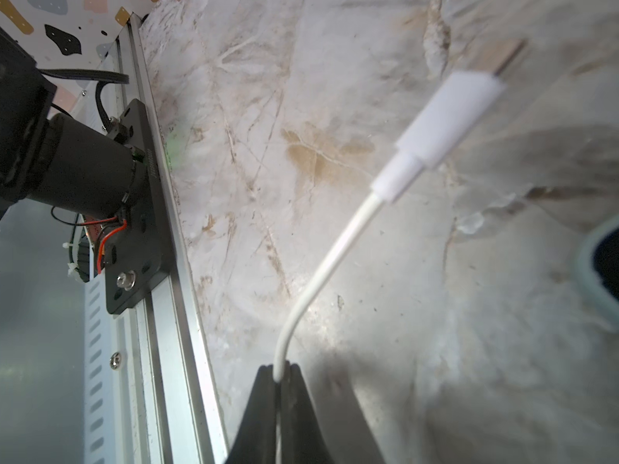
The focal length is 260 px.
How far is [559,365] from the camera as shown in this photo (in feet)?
0.270

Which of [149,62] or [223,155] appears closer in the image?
[223,155]

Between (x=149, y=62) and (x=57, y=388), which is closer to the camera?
(x=57, y=388)

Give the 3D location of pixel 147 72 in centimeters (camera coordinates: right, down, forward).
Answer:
(-18.6, -17.0, 27.7)

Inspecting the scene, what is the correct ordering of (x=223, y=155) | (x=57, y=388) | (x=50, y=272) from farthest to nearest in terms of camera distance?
1. (x=50, y=272)
2. (x=57, y=388)
3. (x=223, y=155)

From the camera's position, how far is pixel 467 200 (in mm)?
103

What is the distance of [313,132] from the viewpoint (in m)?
0.144

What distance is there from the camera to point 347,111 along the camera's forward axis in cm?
13.6

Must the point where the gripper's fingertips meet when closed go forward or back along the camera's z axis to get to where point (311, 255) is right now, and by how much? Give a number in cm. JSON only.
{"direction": "forward", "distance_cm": 3.0}

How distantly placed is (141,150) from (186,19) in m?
0.154

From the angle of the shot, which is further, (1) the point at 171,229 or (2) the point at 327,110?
(1) the point at 171,229

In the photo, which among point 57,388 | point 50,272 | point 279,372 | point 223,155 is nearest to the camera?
point 279,372

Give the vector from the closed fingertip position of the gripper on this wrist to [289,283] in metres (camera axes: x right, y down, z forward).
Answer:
(0.000, -0.027, 0.032)

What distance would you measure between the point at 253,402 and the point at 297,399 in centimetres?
1.3

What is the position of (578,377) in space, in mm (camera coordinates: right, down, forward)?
(73, 37, 80)

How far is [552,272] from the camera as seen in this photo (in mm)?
88

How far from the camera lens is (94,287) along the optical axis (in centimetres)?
20.8

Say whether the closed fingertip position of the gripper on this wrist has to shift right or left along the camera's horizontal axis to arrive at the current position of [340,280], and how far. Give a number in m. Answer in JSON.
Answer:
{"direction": "right", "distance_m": 0.023}

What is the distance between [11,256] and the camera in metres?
0.360

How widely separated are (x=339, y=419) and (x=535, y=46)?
149mm

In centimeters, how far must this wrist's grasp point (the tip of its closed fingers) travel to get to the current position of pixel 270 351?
2.9

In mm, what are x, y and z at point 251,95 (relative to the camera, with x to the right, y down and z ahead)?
(-41, -89, 177)

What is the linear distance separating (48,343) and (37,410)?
0.172 feet

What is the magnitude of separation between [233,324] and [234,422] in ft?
0.137

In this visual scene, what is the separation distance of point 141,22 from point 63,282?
1.146ft

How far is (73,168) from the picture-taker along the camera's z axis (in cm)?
16.7

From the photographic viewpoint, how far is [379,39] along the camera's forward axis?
0.138 m
